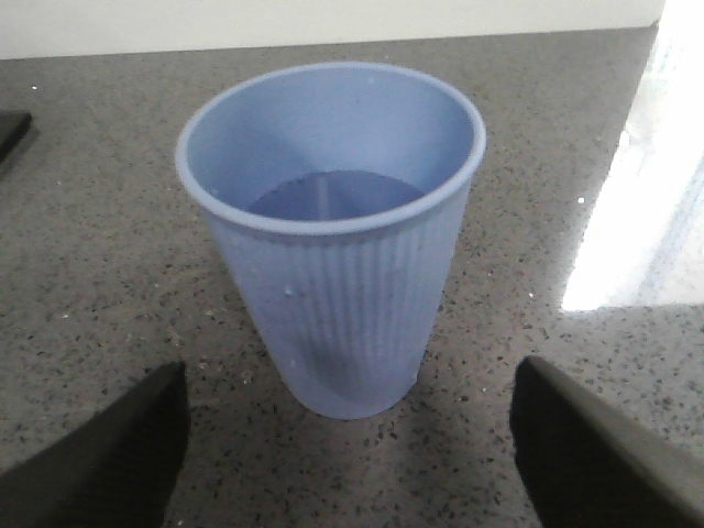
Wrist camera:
What side-to-side motion aligns the claw with the pale blue ribbed cup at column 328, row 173?
Should be 0.9 cm left.
In gripper-forward terms, how far away is the pale blue ribbed cup from the tips?
8.5 cm or so.
From the camera's perspective on the wrist, up or down to point at the pale blue ribbed cup?
Up, in the image.
